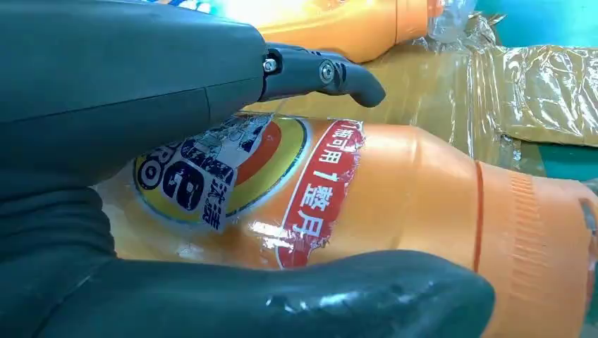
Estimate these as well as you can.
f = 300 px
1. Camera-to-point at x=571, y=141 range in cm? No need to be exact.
Around 17 centimetres.
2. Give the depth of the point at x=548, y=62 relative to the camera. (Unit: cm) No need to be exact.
Close to 23 centimetres.
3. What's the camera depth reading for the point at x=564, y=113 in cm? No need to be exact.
Its depth is about 19 centimetres.
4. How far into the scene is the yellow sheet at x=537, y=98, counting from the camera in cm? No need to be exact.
Approximately 21 centimetres.
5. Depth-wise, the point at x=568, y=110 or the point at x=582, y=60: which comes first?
Closer: the point at x=568, y=110
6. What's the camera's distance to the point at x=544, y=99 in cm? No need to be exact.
It's 20 centimetres away.
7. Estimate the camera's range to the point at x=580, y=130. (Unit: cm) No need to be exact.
The point at x=580, y=130 sits about 18 centimetres away.
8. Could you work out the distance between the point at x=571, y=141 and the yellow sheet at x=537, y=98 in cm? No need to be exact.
It's about 5 centimetres.
